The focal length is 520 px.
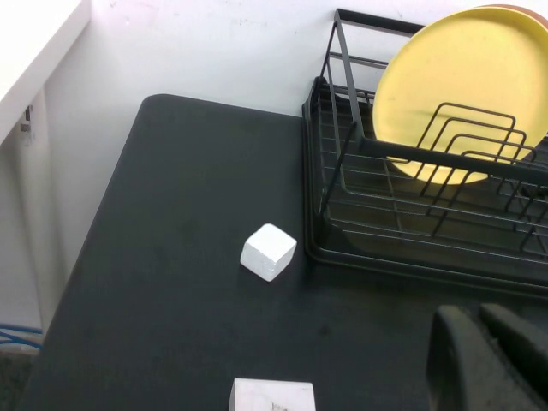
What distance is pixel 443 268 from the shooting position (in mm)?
496

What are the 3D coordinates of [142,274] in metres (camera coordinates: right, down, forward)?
(-0.109, 0.052, 0.439)

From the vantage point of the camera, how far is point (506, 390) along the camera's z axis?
7.8cm

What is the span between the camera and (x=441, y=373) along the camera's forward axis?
0.10 metres

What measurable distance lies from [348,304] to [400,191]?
17.4cm

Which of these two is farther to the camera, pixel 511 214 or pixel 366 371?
pixel 511 214

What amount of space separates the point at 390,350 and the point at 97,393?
0.756 feet

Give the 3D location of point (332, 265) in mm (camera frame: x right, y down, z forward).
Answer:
(59, 50, 493)

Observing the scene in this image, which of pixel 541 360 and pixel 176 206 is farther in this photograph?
pixel 176 206

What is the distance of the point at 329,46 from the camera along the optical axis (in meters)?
0.64

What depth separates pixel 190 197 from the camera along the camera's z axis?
1.734ft

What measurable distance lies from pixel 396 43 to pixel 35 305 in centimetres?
74.4

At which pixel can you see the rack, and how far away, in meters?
[384,261], 0.490 meters

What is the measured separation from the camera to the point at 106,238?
462 mm

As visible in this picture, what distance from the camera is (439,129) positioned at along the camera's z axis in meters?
0.57

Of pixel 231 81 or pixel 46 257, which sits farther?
pixel 46 257

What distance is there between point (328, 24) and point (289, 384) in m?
0.44

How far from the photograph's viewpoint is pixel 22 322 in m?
0.97
